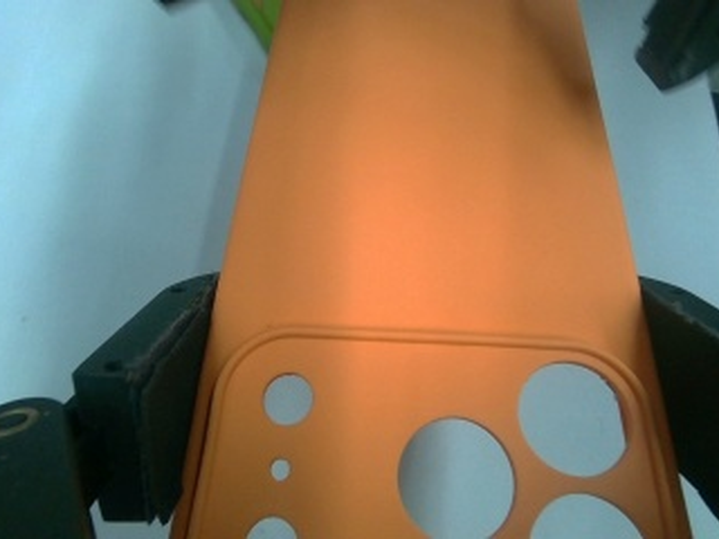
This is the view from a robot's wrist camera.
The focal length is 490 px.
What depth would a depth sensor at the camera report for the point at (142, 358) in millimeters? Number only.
62

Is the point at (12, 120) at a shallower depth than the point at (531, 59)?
No.

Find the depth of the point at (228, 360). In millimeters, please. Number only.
73

